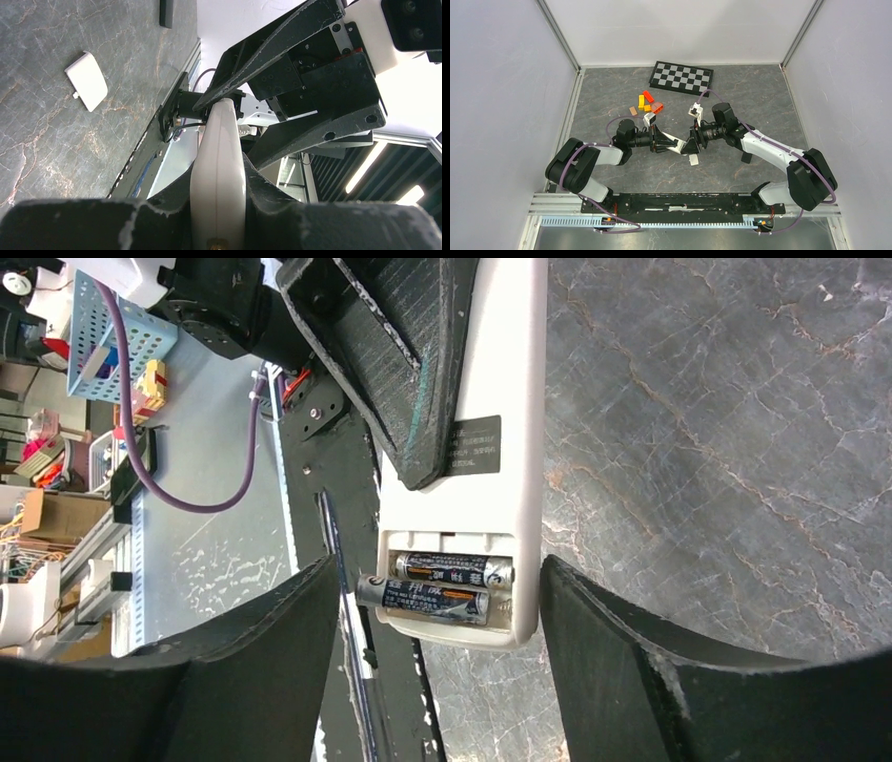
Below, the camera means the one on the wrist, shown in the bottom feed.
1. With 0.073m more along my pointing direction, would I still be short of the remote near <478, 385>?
no
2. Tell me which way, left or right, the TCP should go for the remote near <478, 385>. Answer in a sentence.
To center on the remote near <478, 385>, the arm must translate right.
